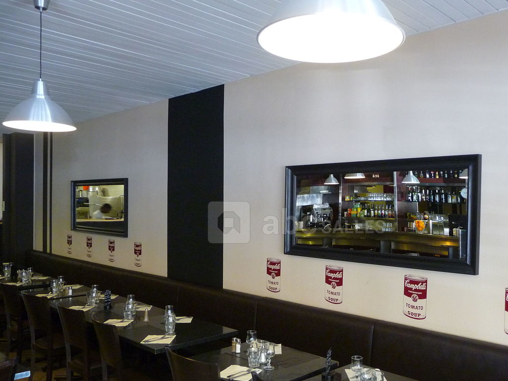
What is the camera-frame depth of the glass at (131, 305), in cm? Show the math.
Edges: (133, 294), (133, 315)
Real span parallel to the image plane ≈ 18.0 cm
Apparent span = 315 - 294 = 21 px
Focal length ≈ 480 px
Depth = focal length * real span / apparent span = 480 * 18.0 / 21 = 411.4 cm
